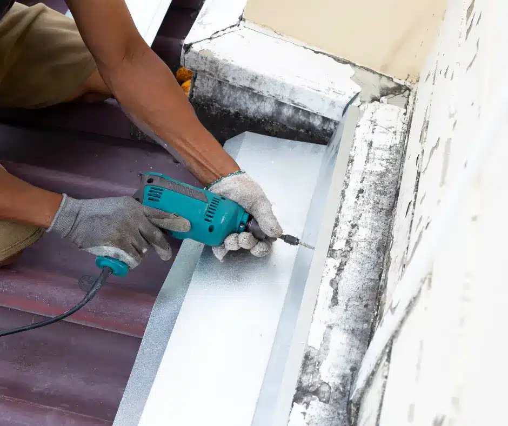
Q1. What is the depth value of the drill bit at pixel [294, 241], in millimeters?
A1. I'd estimate 954 millimeters.

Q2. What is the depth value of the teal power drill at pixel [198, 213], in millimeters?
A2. I'd estimate 964 millimeters.

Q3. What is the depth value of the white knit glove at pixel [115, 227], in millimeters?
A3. I'd estimate 988 millimeters.

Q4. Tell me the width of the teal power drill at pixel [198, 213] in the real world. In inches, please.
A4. About 3.0 inches, judging by the image.

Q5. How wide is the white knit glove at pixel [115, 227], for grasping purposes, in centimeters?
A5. About 9.2 centimeters, judging by the image.

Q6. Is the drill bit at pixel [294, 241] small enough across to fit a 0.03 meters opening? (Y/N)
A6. Y

